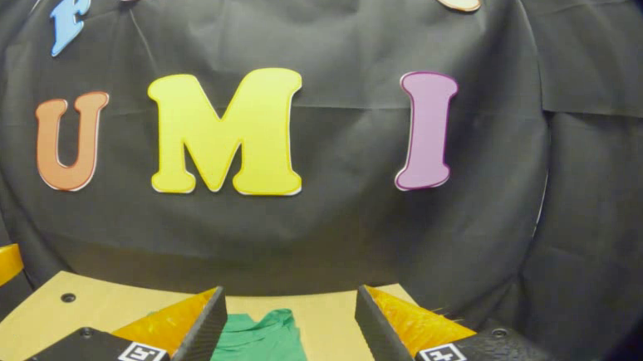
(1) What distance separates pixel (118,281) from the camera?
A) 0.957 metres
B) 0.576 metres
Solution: B) 0.576 metres
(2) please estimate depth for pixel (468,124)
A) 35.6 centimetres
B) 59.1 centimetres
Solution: B) 59.1 centimetres
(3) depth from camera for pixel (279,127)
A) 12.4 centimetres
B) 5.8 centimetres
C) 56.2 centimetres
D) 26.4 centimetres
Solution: C) 56.2 centimetres
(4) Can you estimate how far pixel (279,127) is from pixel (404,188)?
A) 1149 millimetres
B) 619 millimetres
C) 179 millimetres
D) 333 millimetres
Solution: D) 333 millimetres
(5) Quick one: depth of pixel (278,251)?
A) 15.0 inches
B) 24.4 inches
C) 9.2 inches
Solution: B) 24.4 inches
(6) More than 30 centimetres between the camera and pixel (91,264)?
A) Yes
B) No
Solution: A) Yes
